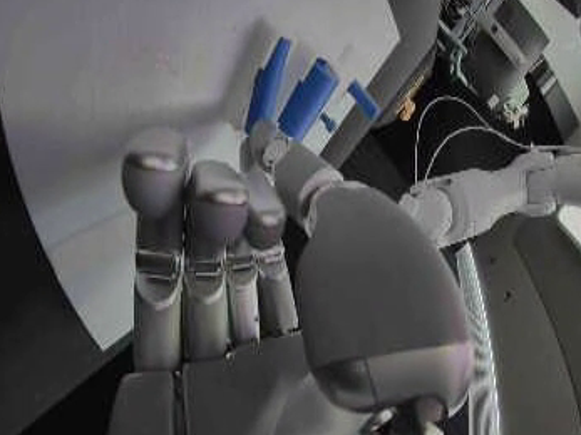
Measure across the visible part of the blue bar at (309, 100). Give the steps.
Physical size ≈ 2.2 cm
Edge pixels: (293, 90), (322, 108)
Size in the image = √((322 − 293)² + (108 − 90)²) = 34 px
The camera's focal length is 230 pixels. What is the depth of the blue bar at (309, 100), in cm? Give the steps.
Distance from the camera = focal length × physical size ÷ size in the image = 230 × 2.2 ÷ 34 = 14.9 cm
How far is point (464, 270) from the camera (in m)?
2.649
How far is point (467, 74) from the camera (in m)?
1.002
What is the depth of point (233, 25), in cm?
9.2
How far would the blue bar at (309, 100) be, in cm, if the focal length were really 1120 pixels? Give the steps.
Distance from the camera = focal length × physical size ÷ size in the image = 1120 × 2.2 ÷ 34 = 72.5 cm
